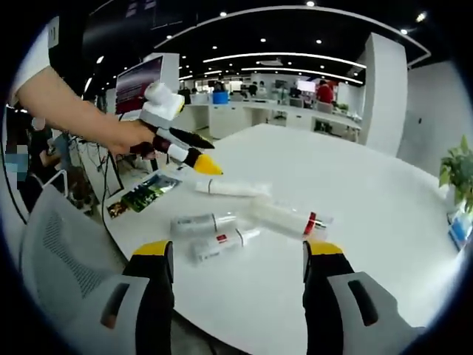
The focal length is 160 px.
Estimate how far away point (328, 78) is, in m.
4.45
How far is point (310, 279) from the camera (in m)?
0.07
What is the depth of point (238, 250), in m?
0.25
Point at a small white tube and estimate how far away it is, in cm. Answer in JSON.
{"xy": [212, 186], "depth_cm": 38.1}
